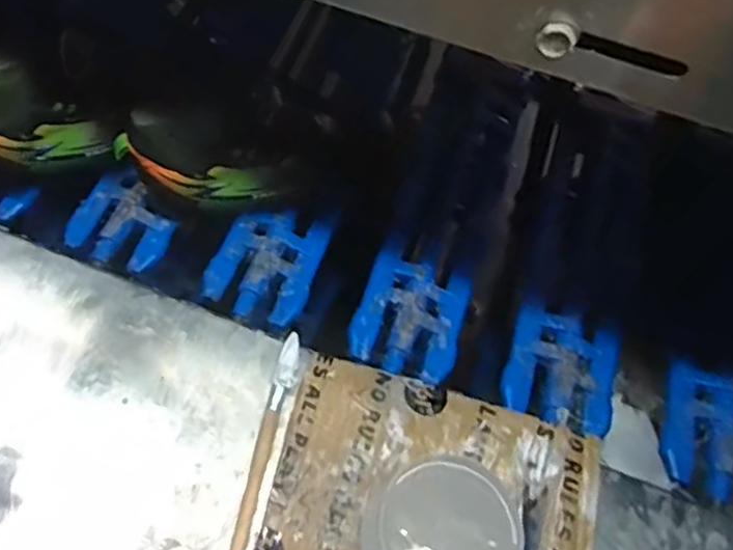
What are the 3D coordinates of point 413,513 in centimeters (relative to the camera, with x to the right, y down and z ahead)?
(2.8, 16.1, 47.6)

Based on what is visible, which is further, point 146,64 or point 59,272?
point 146,64

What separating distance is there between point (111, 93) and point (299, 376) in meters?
0.32

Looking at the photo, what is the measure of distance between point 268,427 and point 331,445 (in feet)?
0.17

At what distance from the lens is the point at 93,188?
0.64 m

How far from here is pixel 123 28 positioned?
58.1cm

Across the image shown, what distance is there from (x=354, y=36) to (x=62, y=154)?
30.1cm

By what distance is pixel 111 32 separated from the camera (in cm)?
57.3

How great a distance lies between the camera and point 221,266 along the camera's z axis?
62.7 centimetres

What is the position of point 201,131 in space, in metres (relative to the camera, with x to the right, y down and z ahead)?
(-0.144, -0.124, 0.570)

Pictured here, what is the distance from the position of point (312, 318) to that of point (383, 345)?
0.24 metres

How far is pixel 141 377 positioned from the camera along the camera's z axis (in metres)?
0.53

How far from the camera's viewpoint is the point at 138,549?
0.47 m

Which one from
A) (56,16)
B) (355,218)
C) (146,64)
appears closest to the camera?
(56,16)

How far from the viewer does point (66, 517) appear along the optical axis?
477 mm

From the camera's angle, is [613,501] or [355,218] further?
[355,218]

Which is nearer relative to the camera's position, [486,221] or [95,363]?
[95,363]

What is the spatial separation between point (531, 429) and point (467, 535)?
0.13 meters

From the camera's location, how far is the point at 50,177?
0.63 metres

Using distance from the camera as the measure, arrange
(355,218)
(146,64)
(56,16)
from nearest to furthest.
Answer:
(56,16) < (146,64) < (355,218)

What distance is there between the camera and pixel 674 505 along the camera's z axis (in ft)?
1.90

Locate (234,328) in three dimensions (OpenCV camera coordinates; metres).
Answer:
(-0.113, 0.044, 0.564)

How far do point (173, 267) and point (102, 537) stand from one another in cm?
40.5
